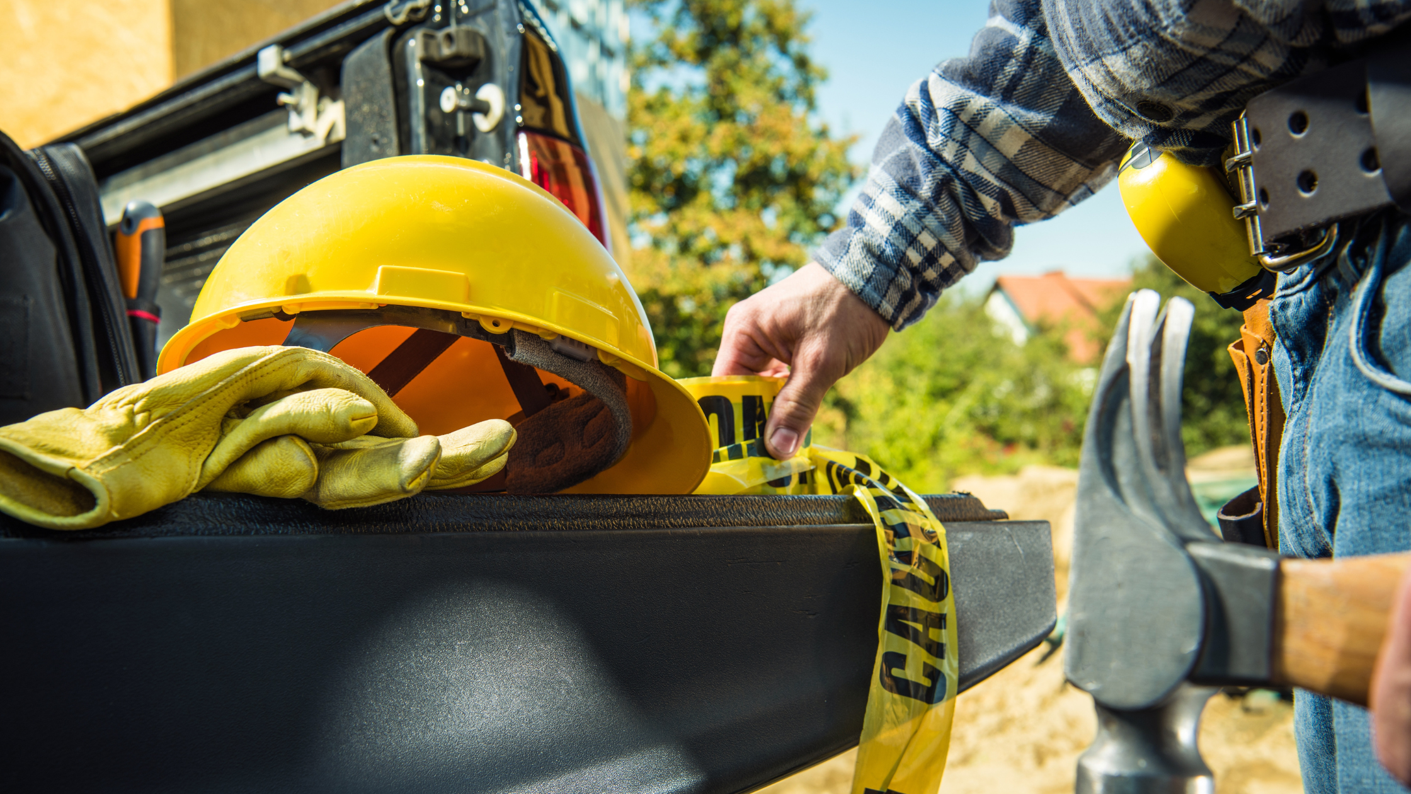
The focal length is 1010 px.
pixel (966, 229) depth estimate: 0.722 m.
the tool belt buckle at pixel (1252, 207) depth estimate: 0.496 m.
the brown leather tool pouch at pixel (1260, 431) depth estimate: 0.582 m.
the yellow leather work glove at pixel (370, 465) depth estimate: 0.424 m.
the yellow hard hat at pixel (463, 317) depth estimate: 0.547 m.
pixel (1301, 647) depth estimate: 0.337 m.
